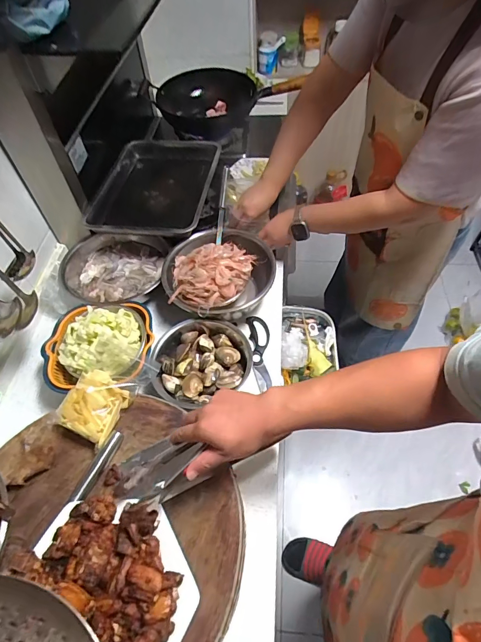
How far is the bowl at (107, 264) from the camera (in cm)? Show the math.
Edges: (59, 268), (161, 268)
Real size ≈ 25.3 cm
Apparent size = 161 - 59 = 102 px
Focal length ≈ 370 px
Distance = focal length · real size / apparent size = 370 · 25.3 / 102 = 91.8 cm
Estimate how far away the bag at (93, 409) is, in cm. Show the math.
Edges: (110, 375), (73, 433)
Real size ≈ 12.1 cm
Apparent size = √((110 - 73)² + (433 - 375)²) = 69 px
Distance = focal length · real size / apparent size = 370 · 12.1 / 69 = 64.9 cm
